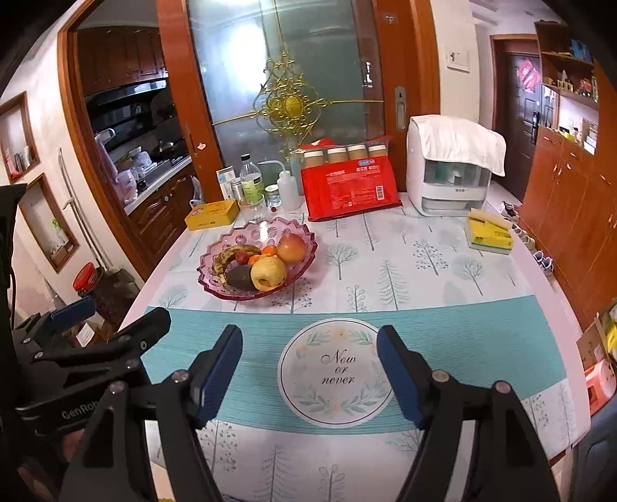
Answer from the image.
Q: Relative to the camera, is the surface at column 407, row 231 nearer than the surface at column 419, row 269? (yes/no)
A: no
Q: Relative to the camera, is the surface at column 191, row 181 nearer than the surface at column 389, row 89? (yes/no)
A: no
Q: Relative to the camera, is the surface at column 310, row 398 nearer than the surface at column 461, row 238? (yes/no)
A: yes
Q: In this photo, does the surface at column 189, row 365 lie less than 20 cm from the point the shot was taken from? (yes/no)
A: no
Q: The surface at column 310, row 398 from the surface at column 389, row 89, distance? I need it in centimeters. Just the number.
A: 83.9
